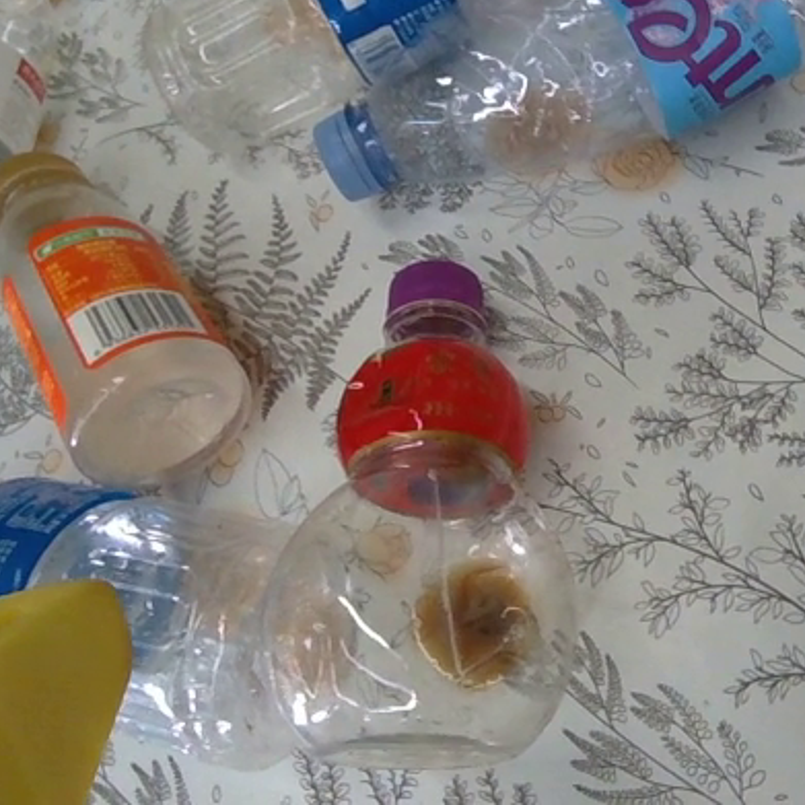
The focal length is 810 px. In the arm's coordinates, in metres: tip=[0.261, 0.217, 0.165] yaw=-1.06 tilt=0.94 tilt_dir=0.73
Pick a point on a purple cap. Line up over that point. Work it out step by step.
Purple cap: at (435, 278)
Going straight down, the gripper lands at: (674, 671)
Error right in the image ≈ -0.060 m
Error up in the image ≈ 0.115 m
Image right, in the arm's axes = (cos(yaw), sin(yaw)) = (cos(-1.06), sin(-1.06)) = (0.489, -0.872)
Image up, in the arm's axes = (-sin(yaw), cos(yaw)) = (0.872, 0.489)
Move = error right × image right + error up × image up = -0.060 × (0.489, -0.872) + 0.115 × (0.872, 0.489) = (0.071, 0.109) m
Goal = tip + move = (0.261, 0.217) + (0.071, 0.109) = (0.332, 0.326) m
Distance to move = √(0.071² + 0.109²) = 0.130 m
Lined up before the move (within 0.02 m)? 0.130 ≥ 0.02, so no
